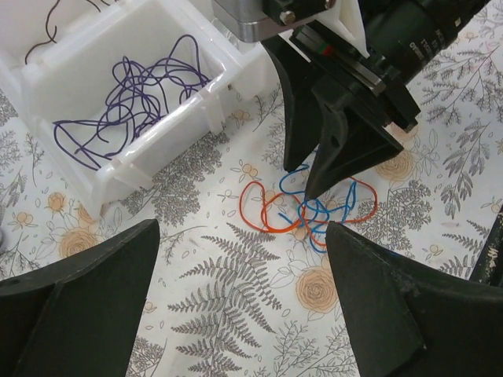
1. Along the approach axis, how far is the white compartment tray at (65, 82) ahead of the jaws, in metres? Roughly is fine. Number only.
0.17
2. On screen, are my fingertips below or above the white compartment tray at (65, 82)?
below
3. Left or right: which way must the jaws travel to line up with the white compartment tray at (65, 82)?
left
